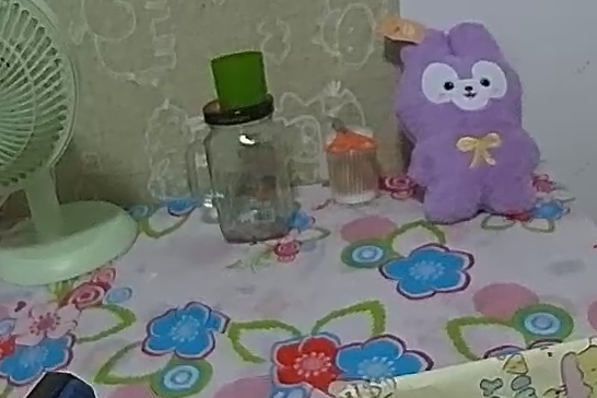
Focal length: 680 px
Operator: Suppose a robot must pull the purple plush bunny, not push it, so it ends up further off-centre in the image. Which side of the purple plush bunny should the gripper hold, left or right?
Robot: right
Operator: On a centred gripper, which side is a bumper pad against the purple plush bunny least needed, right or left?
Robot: left
